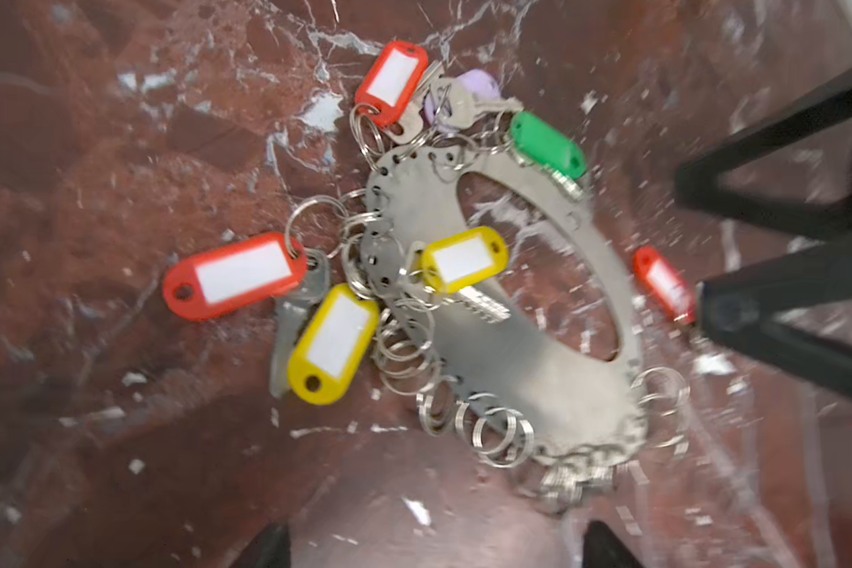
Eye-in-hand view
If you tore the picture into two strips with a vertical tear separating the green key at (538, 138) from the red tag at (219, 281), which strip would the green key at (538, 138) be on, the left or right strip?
Right
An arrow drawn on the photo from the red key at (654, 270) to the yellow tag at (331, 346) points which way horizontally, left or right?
Left
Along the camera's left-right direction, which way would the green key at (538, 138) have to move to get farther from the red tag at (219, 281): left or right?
Right
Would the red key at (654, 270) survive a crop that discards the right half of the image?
No
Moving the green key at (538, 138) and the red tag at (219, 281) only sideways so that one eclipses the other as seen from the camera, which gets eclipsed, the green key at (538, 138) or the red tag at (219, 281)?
The green key
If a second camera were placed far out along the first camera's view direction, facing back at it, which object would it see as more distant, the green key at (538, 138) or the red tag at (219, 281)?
The red tag
